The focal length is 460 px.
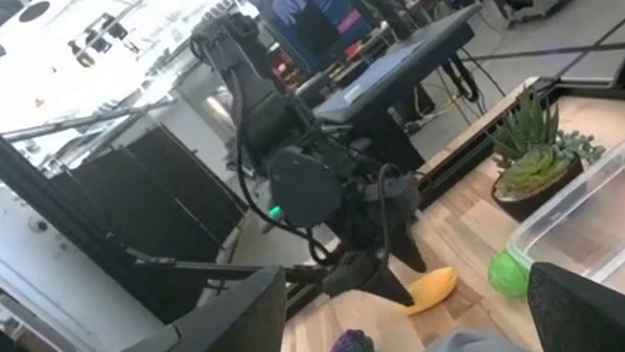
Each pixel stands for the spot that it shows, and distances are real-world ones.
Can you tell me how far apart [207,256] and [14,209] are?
1.599 m

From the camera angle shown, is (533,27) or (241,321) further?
(533,27)

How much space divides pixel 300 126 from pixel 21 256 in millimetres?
4054

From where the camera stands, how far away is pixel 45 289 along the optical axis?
12.580ft

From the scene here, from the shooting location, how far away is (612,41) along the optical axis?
2.892 metres

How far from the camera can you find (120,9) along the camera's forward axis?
4.143 m

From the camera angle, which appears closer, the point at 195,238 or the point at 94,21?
the point at 94,21

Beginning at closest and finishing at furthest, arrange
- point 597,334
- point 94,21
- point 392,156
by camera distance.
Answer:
point 597,334 < point 392,156 < point 94,21

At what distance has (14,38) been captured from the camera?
156.02 inches

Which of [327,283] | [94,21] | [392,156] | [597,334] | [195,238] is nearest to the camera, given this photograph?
[597,334]

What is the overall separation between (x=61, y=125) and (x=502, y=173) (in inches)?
170.25

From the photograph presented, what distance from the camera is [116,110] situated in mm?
4264

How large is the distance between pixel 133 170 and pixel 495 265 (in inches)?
181.01

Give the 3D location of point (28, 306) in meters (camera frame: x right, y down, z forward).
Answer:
(-2.199, 1.024, 3.787)

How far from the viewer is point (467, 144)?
0.795 metres

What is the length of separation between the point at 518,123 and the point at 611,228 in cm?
15.2

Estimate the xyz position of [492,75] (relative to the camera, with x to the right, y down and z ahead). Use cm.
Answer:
(159.5, -88.7, 395.3)

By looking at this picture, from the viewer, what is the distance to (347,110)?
3.779 feet

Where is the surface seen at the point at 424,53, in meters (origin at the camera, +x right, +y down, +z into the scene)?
(0.283, -0.307, 1.143)

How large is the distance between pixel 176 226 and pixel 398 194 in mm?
4358

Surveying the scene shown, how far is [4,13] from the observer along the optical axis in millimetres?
3409

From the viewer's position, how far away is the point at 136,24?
4.180 metres

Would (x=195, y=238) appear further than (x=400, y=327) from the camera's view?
Yes
